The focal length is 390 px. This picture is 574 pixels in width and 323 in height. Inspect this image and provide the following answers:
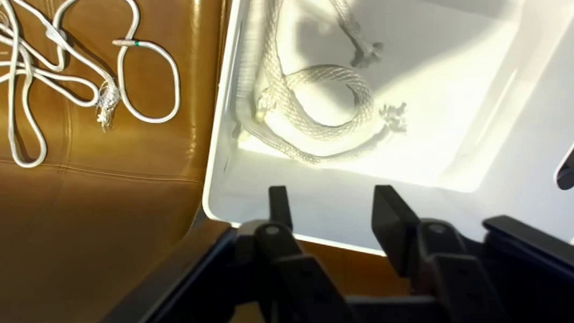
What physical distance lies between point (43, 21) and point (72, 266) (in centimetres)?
29.7

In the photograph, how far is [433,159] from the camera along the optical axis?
541 mm

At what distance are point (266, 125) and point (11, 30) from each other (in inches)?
13.33

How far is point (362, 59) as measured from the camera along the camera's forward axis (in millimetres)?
476

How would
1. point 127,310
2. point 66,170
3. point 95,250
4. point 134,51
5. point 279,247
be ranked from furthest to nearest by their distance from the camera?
point 66,170 → point 134,51 → point 95,250 → point 279,247 → point 127,310

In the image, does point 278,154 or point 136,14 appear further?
point 278,154

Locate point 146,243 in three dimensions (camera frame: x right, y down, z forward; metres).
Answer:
(-0.166, 0.097, 0.452)

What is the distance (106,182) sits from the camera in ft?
1.729

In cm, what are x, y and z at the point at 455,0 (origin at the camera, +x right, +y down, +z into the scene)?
(18.5, -17.8, 45.1)

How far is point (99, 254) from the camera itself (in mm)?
436

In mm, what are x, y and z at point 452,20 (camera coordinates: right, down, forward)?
(186, -159, 461)

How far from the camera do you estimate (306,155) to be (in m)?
0.528

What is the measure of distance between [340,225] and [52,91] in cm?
41.3

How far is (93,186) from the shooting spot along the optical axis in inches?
20.62

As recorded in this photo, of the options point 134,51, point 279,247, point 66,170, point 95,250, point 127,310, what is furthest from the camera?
point 66,170

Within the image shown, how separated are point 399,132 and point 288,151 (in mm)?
146

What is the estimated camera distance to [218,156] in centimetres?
39.2

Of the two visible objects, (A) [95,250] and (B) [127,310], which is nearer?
(B) [127,310]

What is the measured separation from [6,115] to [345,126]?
458 mm

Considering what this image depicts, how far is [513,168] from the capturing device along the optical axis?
0.502 metres

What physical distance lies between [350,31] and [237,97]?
0.498 ft

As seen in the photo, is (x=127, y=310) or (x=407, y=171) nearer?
(x=127, y=310)

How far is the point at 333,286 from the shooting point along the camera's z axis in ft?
0.306
